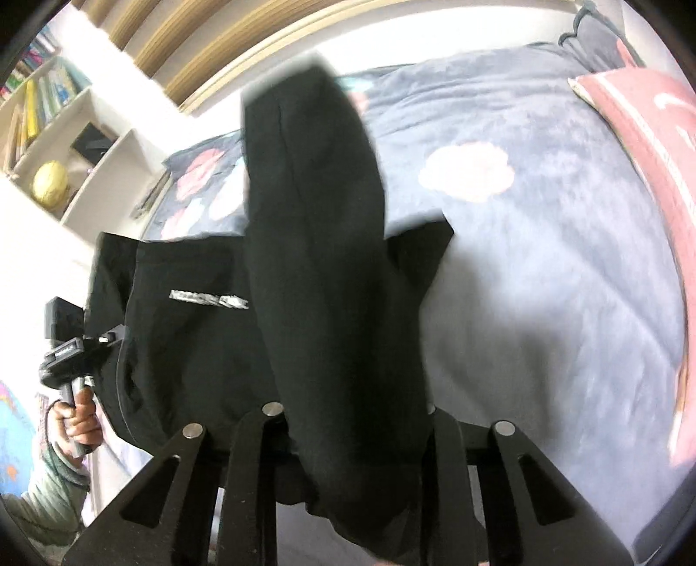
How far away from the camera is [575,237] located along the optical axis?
0.787ft

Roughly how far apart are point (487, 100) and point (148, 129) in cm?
127.9

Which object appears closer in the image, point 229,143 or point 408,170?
point 408,170

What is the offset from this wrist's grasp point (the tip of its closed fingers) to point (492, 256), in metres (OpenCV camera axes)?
(0.172, -0.076, 0.159)

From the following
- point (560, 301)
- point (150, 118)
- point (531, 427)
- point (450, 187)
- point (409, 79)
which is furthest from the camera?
point (150, 118)

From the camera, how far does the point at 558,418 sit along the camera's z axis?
0.177 metres

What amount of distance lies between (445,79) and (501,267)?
0.503m

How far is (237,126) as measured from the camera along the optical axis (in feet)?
2.700

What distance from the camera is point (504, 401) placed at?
0.690 ft

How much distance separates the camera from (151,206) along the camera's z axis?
35.84 inches

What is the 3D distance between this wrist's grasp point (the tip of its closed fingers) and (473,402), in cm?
16.9

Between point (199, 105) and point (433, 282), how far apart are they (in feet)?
3.383

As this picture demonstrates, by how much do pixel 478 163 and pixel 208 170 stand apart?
0.918 meters

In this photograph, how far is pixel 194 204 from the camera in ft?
2.514

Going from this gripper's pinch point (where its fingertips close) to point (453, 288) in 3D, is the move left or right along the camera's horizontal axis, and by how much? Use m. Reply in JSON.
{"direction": "right", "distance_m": 0.116}

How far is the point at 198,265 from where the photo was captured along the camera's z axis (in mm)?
220

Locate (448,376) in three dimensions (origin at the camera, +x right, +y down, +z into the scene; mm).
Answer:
(100, 87, 245)

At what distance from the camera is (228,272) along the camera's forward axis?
21.1cm

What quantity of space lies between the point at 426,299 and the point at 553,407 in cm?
18.7

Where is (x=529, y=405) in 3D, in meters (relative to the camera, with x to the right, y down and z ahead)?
(0.175, 0.113, 0.197)

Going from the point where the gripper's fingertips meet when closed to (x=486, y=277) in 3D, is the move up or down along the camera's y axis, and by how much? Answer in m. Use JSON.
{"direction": "up", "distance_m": 0.050}

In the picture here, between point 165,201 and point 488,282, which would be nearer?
point 488,282

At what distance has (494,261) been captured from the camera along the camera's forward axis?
283 mm

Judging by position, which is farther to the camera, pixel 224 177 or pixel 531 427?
pixel 224 177

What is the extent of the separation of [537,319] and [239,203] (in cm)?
63.3

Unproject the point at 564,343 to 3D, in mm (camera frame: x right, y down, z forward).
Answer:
(225, 56, 206)

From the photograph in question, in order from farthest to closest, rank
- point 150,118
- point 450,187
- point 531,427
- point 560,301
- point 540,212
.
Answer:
point 150,118
point 450,187
point 540,212
point 560,301
point 531,427
